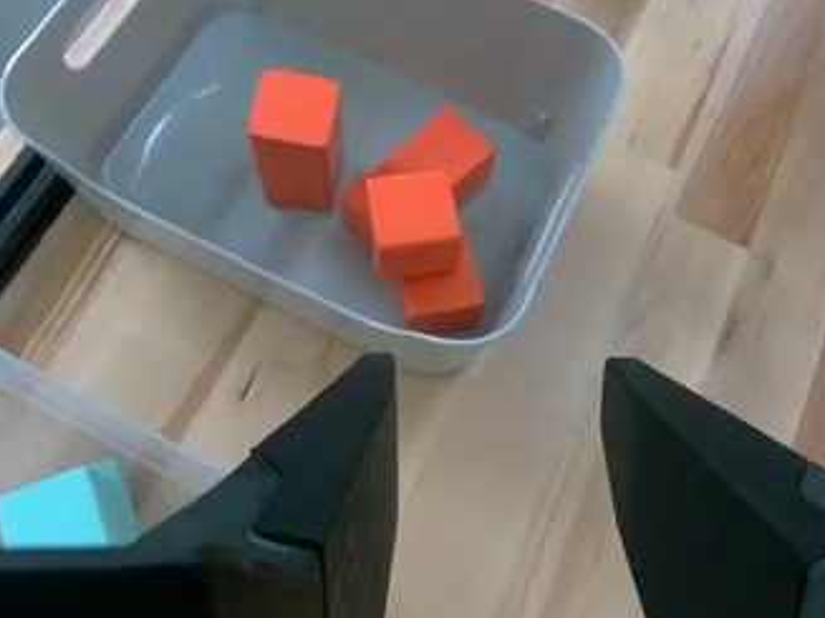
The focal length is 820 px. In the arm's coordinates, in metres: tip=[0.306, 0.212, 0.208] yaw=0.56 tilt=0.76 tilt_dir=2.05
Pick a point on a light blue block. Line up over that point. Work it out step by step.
Light blue block: at (71, 510)
Where the gripper would land: (435, 537)
Gap right in the picture ≈ -0.117 m
Gap up in the picture ≈ 0.002 m
Picture right, in the arm's axes = (cos(yaw), sin(yaw)) = (cos(0.56), sin(0.56)) = (0.847, 0.531)
Picture up, in the arm's axes = (-sin(yaw), cos(yaw)) = (-0.531, 0.847)
Move = gap right × picture right + gap up × picture up = -0.117 × (0.847, 0.531) + 0.002 × (-0.531, 0.847) = (-0.100, -0.060) m
New position = tip + move = (0.306, 0.212) + (-0.100, -0.060) = (0.206, 0.152) m
Distance to move = √((-0.100)² + (-0.060)²) = 0.117 m
Lined up to begin with (within 0.02 m)? 0.117 ≥ 0.02, so no
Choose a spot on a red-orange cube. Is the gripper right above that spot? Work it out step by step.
Red-orange cube: at (296, 124)
Where the gripper would land: (435, 537)
Gap right in the picture ≈ -0.055 m
Gap up in the picture ≈ 0.137 m
Picture right, in the arm's axes = (cos(yaw), sin(yaw)) = (cos(0.56), sin(0.56)) = (0.847, 0.531)
Picture up, in the arm's axes = (-sin(yaw), cos(yaw)) = (-0.531, 0.847)
Move = gap right × picture right + gap up × picture up = -0.055 × (0.847, 0.531) + 0.137 × (-0.531, 0.847) = (-0.119, 0.087) m
New position = tip + move = (0.306, 0.212) + (-0.119, 0.087) = (0.187, 0.299) m
Distance to move = √((-0.119)² + 0.087²) = 0.147 m
Lined up (within 0.02 m)? 0.147 ≥ 0.02, so no
